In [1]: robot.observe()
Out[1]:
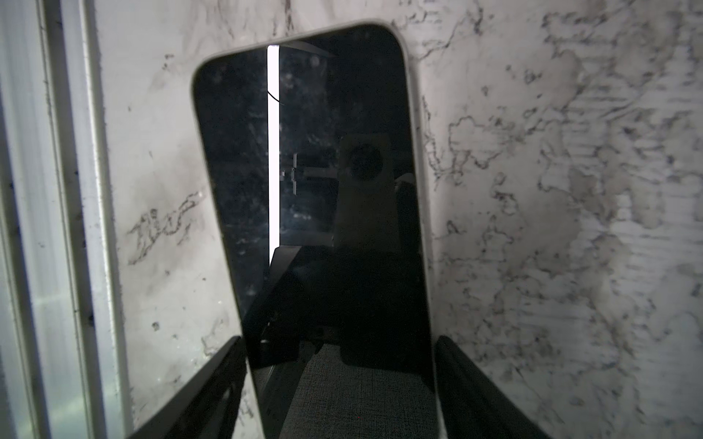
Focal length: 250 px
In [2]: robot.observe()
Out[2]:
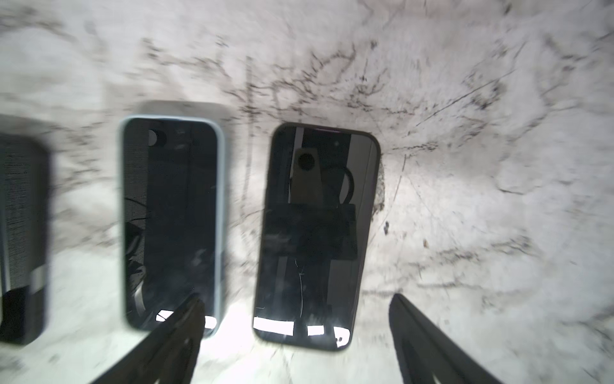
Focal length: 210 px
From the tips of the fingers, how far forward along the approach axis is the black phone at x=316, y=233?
6 cm
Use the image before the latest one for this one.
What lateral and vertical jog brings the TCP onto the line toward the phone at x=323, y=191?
left by 1 cm / up by 5 cm
